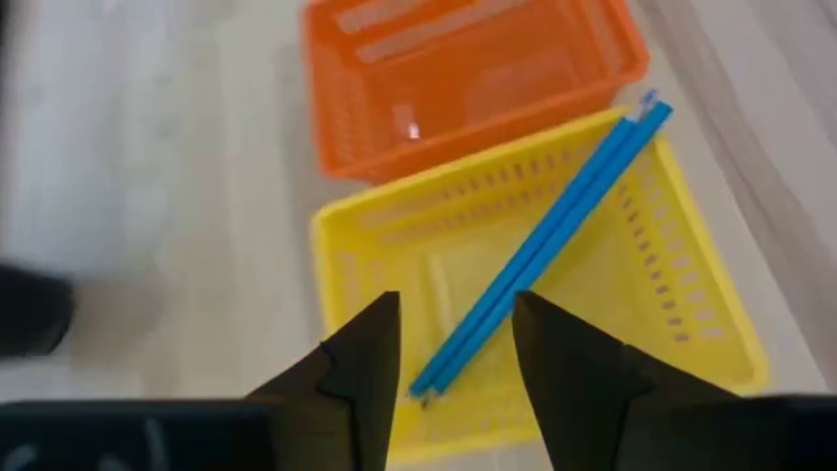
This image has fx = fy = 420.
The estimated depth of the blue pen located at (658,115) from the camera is 6.5 inches.
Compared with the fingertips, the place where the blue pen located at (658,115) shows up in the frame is higher.
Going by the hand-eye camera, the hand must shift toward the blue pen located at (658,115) up.
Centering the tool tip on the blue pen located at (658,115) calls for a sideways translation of 3.2 inches to the right.
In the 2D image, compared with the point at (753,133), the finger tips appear lower.
